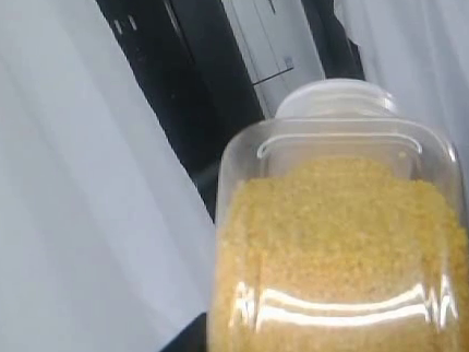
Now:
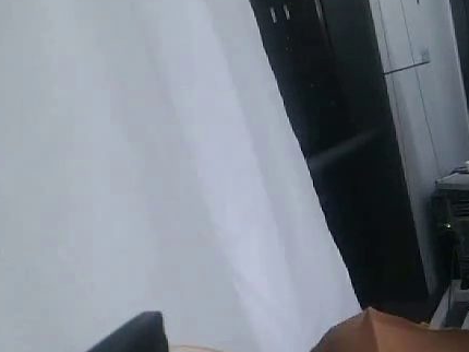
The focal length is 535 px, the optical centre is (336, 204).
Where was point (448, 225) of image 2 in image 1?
hidden
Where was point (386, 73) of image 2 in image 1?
[255, 83]
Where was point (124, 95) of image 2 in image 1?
[13, 155]
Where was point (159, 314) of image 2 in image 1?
moved
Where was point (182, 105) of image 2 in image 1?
[72, 155]
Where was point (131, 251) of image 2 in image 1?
[45, 309]
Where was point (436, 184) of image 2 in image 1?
hidden
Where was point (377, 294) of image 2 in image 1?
hidden
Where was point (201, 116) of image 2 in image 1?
[92, 163]
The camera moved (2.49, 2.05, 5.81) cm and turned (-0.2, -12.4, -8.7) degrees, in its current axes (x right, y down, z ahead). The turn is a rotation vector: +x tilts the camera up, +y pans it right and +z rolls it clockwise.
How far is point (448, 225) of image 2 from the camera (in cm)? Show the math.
In image 1: hidden, so can't triangulate
Depth by eye ≈ 258.3 cm
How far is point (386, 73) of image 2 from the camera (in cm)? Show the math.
In image 1: (255, 83)
Lens distortion: small
Without the rotation = (255, 83) rotated by (0.2, 12.4, 8.7) degrees = (390, 80)
Disparity in y = 80 − 73 = 7 px, too small to triangulate
Depth by eye ≈ 221.2 cm
